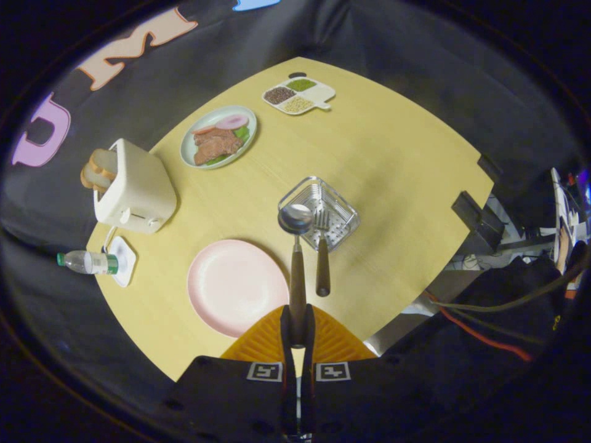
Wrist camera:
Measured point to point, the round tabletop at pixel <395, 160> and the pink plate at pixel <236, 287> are 420 mm apart.
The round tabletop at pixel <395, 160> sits 361 mm from the camera.
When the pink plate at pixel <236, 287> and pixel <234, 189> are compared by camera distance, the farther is pixel <234, 189>.
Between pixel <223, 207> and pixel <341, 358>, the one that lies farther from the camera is pixel <223, 207>.
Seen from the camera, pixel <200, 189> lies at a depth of 396 mm.
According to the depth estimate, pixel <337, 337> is 91 mm from the camera.
